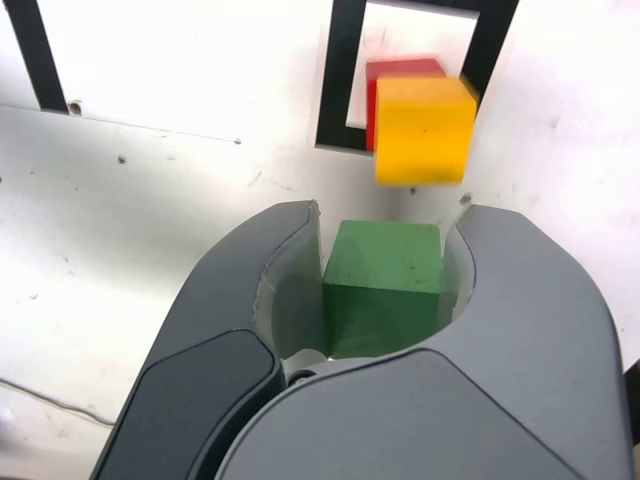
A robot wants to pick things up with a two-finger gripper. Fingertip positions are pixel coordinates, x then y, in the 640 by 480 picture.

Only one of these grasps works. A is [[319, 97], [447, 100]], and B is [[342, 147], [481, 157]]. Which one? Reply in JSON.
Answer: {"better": "B", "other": "finger_hits_object"}

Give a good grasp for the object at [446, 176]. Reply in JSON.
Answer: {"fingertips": [[353, 125], [479, 125]]}

